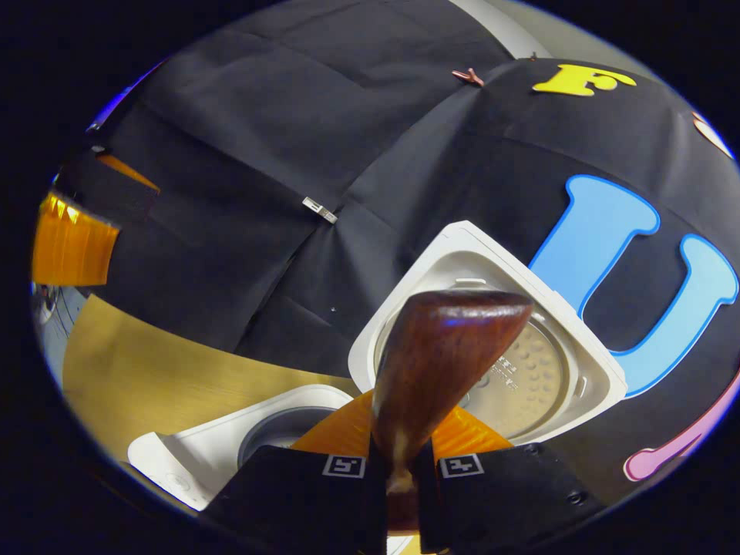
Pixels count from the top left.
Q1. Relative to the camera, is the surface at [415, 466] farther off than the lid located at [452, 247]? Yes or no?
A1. No

